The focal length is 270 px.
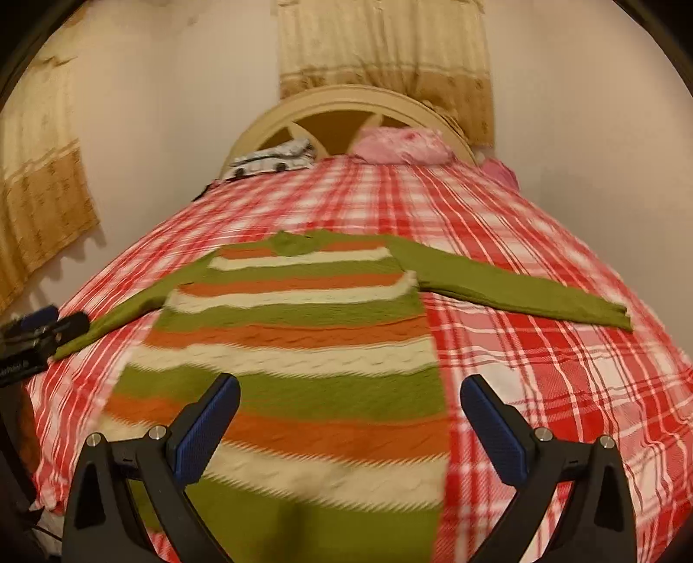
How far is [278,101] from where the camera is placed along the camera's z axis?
1454 mm

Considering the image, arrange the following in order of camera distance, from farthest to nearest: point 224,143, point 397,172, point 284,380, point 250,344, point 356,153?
point 224,143 → point 356,153 → point 397,172 → point 250,344 → point 284,380

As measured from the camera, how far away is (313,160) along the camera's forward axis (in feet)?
5.19

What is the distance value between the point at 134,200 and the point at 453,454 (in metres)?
2.19

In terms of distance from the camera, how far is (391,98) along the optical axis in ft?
4.45

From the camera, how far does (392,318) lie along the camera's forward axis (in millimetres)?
283

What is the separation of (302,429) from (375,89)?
1867 mm

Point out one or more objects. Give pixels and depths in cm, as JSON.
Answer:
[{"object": "plaid sheet", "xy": [563, 389], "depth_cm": 18.4}]

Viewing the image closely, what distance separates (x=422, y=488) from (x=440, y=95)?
1976 millimetres

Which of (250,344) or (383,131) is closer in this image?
(250,344)

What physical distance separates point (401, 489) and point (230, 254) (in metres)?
0.50

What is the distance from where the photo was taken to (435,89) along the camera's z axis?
4.262 feet

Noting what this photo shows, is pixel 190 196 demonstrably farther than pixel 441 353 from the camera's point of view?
Yes

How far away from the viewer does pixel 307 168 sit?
1.40m

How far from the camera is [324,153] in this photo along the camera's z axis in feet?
5.38

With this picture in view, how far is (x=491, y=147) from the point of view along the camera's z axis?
4.814 ft

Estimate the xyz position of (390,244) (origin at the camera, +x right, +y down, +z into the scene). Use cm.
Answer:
(7.2, -9.3, 45.6)

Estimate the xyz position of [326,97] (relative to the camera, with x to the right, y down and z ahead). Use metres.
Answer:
(-0.151, -1.325, 1.393)
